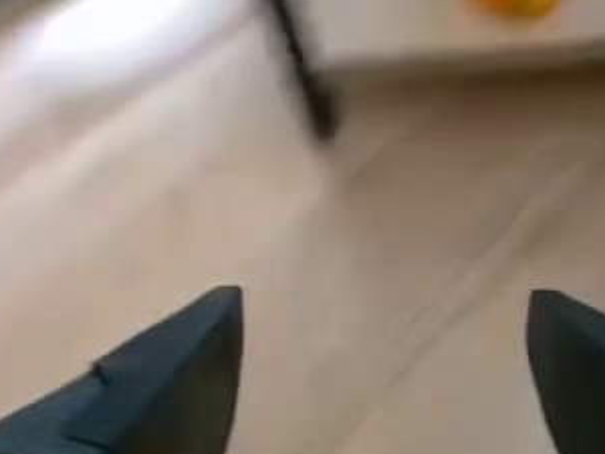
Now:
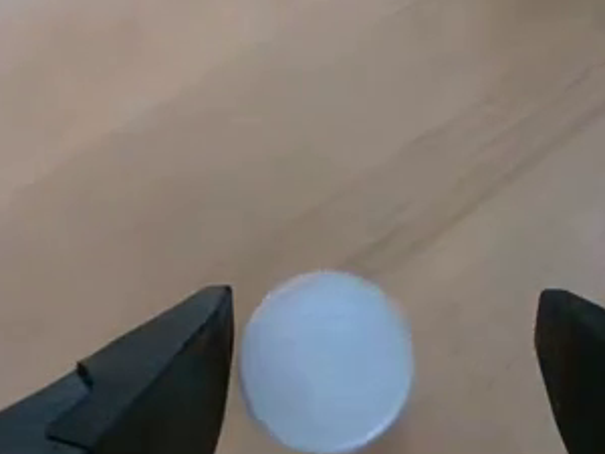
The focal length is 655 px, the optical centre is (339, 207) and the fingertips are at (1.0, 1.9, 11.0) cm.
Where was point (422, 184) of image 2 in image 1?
[325, 400]
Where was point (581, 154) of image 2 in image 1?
[443, 358]
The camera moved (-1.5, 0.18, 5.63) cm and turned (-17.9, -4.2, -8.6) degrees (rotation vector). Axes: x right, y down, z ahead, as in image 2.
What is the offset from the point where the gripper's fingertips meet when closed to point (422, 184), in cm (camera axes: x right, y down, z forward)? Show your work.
Same point in image 1: (325, 400)
Lens distortion: small
With the camera's turn undone = (325, 400) rotated by (17.9, 4.2, 8.6) degrees = (360, 190)
Parallax in x = 360 - 422 = -62 px
Pixels from centre = 360 - 339 = 21 px
Depth = (focal length * move right - pixels from centre * move ahead) / parallax = (655 * (-1.5) - 21 * 5.63) / (-62) = (-982.5 - 118.23) / (-62) = -1100.73 / (-62) = 17.8 cm
Right of the camera = (x - centre x) * depth / focal length = (422 - 339) * 17.8 / 655 = 2.3 cm
Down from the camera = (y - centre y) * depth / focal length = (184 - 207) * 17.8 / 655 = -0.6 cm
From the fingertips = (right, down, depth) - fingertips = (2.3, -0.6, 17.8) - (1.0, 1.9, 11.0) = (1.3, -2.5, 6.8) cm
Would the fingertips close on that exact spot? no
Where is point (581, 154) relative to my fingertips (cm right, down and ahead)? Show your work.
Same point in image 1: (443, 358)
Lens distortion: small
With the camera's turn undone = (443, 358) rotated by (17.9, 4.2, 8.6) degrees = (481, 169)
Parallax in x = 481 - 581 = -100 px
Pixels from centre = 481 - 339 = 142 px
Depth = (focal length * move right - pixels from centre * move ahead) / parallax = (655 * (-1.5) - 142 * 5.63) / (-100) = (-982.5 - 799.46) / (-100) = -1781.96 / (-100) = 17.8 cm
Right of the camera = (x - centre x) * depth / focal length = (581 - 339) * 17.8 / 655 = 6.6 cm
Down from the camera = (y - centre y) * depth / focal length = (154 - 207) * 17.8 / 655 = -1.4 cm
From the fingertips = (right, down, depth) - fingertips = (6.6, -1.4, 17.8) - (1.0, 1.9, 11.0) = (5.6, -3.3, 6.8) cm
Would the fingertips close on that exact spot? no
